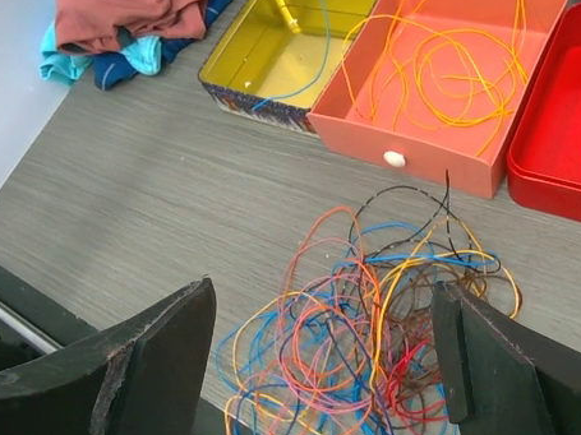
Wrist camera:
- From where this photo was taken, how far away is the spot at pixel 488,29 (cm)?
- Around 52 centimeters.
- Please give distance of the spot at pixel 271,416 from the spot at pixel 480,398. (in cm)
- Around 36 centimeters.
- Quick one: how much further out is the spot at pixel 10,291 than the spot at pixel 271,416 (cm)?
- Around 21 centimeters.
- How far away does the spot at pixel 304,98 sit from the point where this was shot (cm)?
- Around 58 centimeters.
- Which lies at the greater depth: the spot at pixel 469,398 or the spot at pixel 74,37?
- The spot at pixel 74,37.
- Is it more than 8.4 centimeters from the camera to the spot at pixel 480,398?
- Yes.
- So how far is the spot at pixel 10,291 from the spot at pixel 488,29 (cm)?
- Around 64 centimeters.
